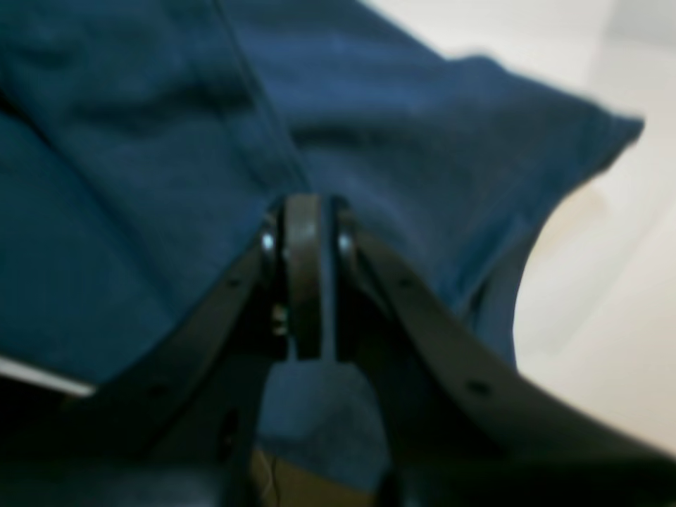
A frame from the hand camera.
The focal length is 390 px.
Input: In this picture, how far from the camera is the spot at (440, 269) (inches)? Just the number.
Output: 7.7
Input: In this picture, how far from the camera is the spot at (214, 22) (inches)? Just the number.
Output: 5.8
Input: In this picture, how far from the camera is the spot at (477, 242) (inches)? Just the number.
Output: 7.8
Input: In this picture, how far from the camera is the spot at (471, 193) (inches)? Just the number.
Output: 7.6
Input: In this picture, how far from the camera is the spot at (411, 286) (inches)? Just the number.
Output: 3.3
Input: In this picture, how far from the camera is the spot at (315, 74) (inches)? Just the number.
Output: 6.8
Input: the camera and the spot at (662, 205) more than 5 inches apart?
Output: yes
